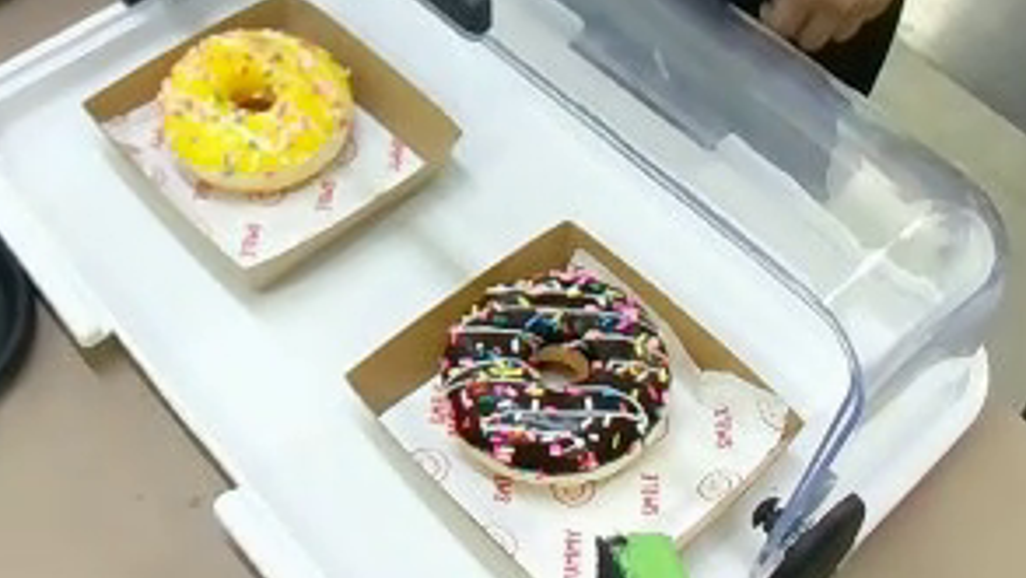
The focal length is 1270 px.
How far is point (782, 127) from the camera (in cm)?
41.0
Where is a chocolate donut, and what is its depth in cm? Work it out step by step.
Position in the image: (555, 369)
Edge pixels: (442, 374), (670, 374)
Size in pixels = 670 − 442 = 228 px
Actual size ≈ 9.1 cm
Depth = focal length × actual size ÷ size in pixels = 1270 × 9.1 ÷ 228 = 50.7 cm
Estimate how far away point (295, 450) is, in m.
0.52
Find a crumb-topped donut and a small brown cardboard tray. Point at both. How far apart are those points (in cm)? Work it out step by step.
Crumb-topped donut: pixel (257, 106), depth ≈ 62.0 cm
Small brown cardboard tray: pixel (407, 141), depth ≈ 61.5 cm
Gap in the image plane ≈ 7.5 cm
Depth gap = 62.0 − 61.5 = 0.5 cm
Distance = √(gap in the image plane² + depth gap²) = √(7.5² + 0.5²) = 7.5 cm
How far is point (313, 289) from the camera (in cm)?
57.0
